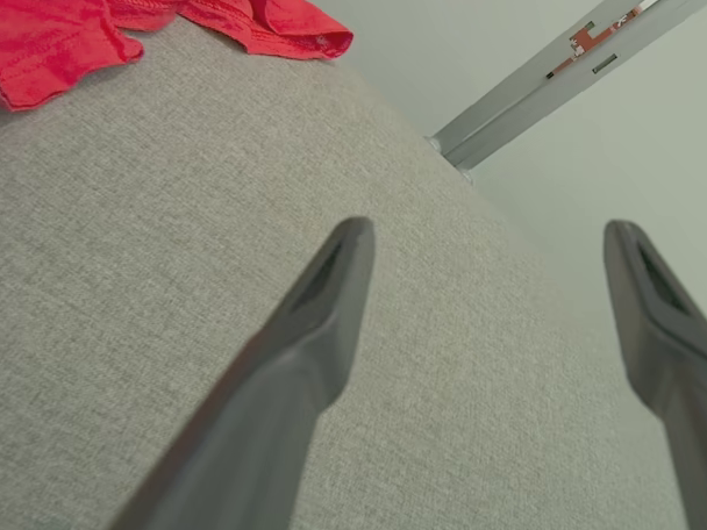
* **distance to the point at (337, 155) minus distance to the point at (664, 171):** -377 mm
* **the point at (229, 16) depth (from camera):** 318 mm
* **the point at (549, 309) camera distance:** 442 mm
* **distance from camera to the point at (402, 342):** 299 mm
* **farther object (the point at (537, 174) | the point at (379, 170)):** The point at (537, 174)
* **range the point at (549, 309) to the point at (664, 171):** 425 mm
